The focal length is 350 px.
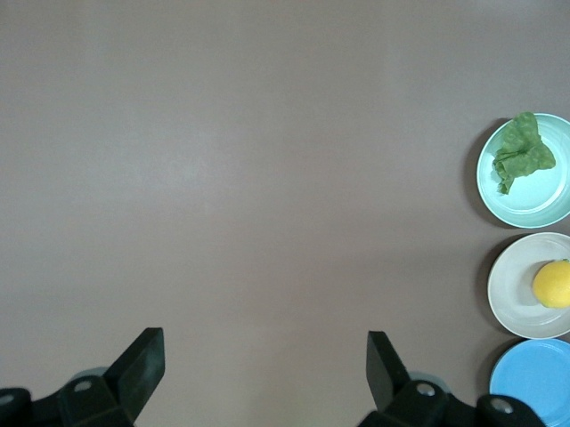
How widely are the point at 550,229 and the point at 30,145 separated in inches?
37.40

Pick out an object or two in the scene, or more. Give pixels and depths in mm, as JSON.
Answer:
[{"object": "lemon", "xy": [553, 284], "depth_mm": 576}, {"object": "lettuce", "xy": [524, 150], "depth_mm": 578}]

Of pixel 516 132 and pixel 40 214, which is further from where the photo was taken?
pixel 40 214

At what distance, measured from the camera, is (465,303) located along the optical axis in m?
0.64

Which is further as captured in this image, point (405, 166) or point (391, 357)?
point (405, 166)

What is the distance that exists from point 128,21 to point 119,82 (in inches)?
4.08

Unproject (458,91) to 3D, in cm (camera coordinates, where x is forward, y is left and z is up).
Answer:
(60.1, -29.9, 22.2)

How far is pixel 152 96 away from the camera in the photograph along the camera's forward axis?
60.3 centimetres

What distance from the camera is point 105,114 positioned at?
0.61m

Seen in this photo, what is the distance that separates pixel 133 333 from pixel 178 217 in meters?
0.24

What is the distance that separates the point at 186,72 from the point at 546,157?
2.079 feet

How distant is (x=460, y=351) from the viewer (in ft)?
2.13

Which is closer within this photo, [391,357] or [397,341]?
[391,357]

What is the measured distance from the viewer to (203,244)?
0.63 m

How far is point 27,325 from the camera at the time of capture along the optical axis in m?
0.65

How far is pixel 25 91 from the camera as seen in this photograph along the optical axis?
60.3 cm

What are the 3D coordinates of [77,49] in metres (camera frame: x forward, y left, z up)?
(0.596, 0.367, 0.293)

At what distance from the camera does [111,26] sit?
1.942 feet
